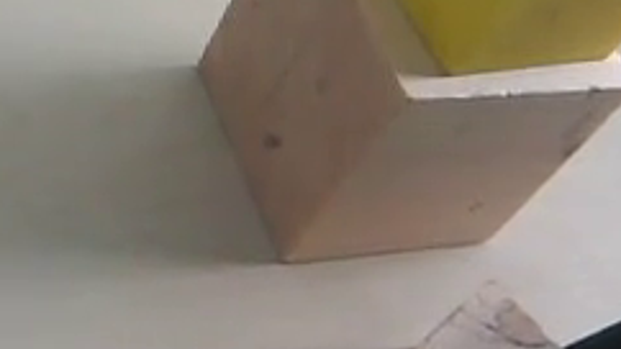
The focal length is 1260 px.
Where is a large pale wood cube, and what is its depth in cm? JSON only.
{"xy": [370, 155], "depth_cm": 33.3}
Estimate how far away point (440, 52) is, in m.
0.326
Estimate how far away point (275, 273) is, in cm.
37.0
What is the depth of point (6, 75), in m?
0.377
